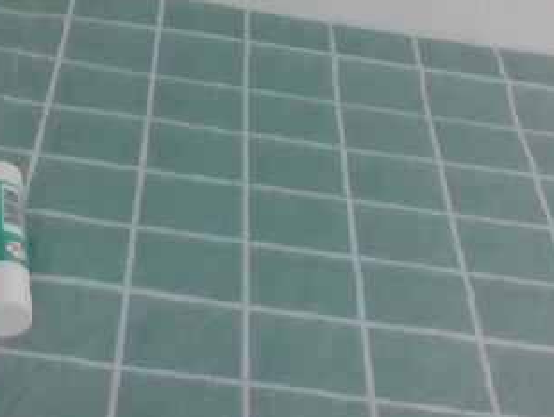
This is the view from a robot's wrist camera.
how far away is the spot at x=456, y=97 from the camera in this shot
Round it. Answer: 0.62m
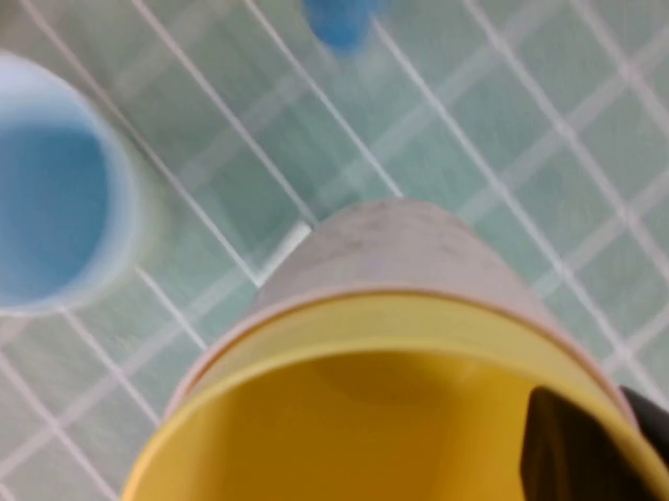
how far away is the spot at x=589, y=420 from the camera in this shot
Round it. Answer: 0.10m
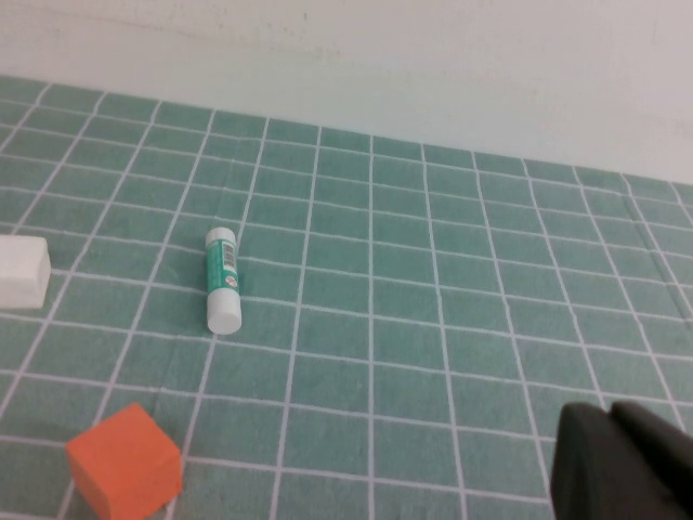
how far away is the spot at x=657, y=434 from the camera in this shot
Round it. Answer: 0.10m
